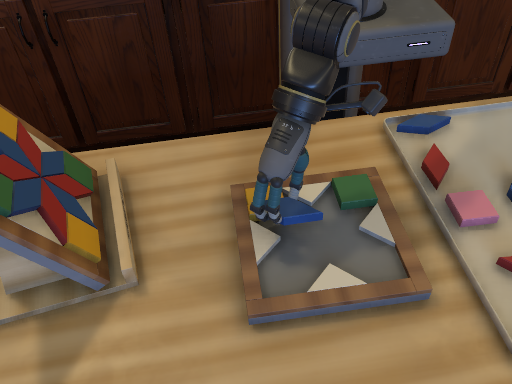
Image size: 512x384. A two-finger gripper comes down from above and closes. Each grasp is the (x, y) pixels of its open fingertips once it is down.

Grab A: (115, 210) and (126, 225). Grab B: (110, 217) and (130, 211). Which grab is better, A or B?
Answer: B

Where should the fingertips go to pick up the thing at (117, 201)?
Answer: [[108, 221], [134, 214]]

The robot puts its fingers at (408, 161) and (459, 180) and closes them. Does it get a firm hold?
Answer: Yes

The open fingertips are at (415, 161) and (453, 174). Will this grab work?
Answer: Yes

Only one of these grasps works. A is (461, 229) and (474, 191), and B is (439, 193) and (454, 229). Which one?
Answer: A

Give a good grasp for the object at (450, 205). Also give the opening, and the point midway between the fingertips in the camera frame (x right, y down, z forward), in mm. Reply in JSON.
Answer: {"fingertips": [[443, 211], [496, 208]], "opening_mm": 74, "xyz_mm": [296, 25, 656]}

